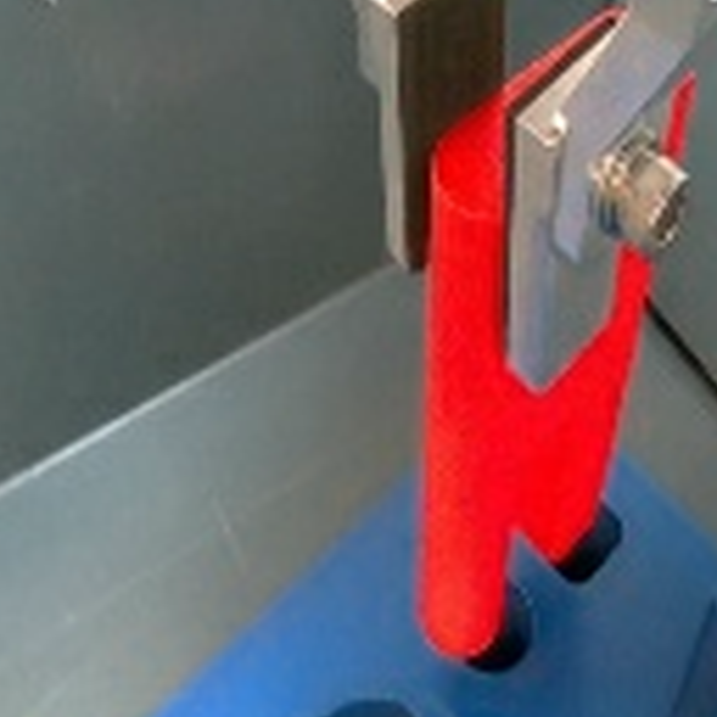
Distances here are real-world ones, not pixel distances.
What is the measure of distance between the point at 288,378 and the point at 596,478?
163 millimetres

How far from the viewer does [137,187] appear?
0.32 metres

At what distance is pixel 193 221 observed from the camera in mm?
329

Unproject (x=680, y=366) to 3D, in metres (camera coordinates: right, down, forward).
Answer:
(0.126, 0.002, 0.331)

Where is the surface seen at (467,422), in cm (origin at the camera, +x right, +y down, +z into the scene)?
(2.1, 0.9, 16.2)

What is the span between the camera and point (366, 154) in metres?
0.35

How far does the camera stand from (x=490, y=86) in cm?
14.6

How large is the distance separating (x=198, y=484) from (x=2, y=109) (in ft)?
0.36

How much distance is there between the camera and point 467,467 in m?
0.17

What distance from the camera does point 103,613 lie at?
0.30 metres

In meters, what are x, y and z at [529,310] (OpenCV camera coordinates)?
(0.027, -0.005, 0.134)

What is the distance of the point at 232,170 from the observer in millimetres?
330

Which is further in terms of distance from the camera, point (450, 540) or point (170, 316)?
point (170, 316)

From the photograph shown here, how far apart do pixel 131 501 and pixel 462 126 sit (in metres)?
0.21

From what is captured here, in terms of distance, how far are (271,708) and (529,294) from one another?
0.408 feet

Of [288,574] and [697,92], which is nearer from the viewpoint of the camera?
[288,574]

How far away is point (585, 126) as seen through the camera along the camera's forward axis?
0.11 metres

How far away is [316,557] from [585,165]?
206mm

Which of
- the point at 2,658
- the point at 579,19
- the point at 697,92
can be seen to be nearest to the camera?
the point at 2,658

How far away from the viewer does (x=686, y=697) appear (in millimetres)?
189

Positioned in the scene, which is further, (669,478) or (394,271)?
(394,271)

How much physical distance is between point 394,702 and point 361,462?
0.11 metres

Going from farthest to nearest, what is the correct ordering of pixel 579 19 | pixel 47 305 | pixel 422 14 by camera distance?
pixel 579 19 → pixel 47 305 → pixel 422 14
